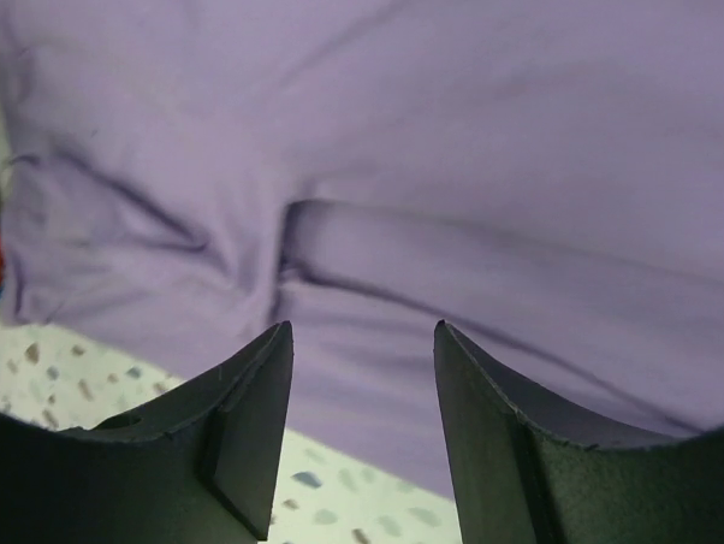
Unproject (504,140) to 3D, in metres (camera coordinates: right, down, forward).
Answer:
(0.054, -0.050, 0.179)

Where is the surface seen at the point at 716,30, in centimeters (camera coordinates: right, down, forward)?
(10.8, -7.4, 14.2)

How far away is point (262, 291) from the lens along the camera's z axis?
24.2 cm

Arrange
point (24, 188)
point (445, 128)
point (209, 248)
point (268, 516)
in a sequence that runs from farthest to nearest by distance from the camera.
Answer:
1. point (24, 188)
2. point (209, 248)
3. point (445, 128)
4. point (268, 516)

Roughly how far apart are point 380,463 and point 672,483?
24.0cm

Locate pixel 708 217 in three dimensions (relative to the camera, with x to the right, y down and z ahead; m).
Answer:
(0.118, -0.019, 0.158)

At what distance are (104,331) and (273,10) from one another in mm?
254

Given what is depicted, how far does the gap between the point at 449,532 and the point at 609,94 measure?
8.95 inches

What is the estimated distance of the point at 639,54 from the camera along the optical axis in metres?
0.153

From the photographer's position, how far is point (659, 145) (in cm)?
15.8

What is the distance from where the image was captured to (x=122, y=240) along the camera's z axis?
0.904ft

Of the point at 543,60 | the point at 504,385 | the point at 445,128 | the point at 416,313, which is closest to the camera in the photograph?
the point at 504,385

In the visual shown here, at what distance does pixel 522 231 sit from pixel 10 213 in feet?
1.133

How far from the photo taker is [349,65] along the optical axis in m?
0.197

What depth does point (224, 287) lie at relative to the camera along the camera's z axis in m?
0.246

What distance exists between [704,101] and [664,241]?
0.154ft

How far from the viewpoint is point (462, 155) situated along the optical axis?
0.616ft

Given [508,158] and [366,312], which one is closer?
[508,158]

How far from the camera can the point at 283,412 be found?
0.131 metres

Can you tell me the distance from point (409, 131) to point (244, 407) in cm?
13.9

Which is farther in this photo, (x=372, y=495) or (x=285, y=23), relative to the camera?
(x=372, y=495)

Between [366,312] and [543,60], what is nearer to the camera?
[543,60]

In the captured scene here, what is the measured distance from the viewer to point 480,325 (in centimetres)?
20.7
